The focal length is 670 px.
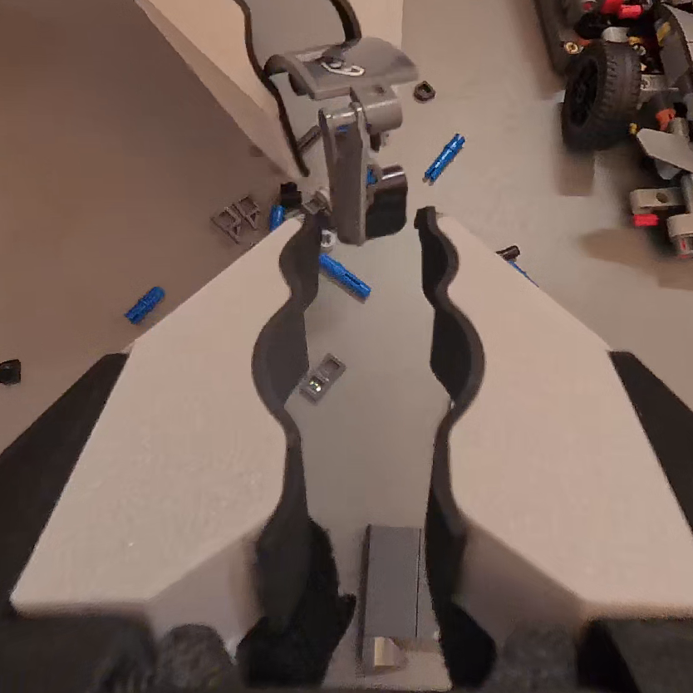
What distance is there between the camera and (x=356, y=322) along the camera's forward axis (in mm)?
251

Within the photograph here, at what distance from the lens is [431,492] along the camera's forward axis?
78 millimetres

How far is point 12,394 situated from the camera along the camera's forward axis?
9.44 inches

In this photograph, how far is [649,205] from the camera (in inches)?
10.16

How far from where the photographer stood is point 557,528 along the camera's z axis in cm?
7.1
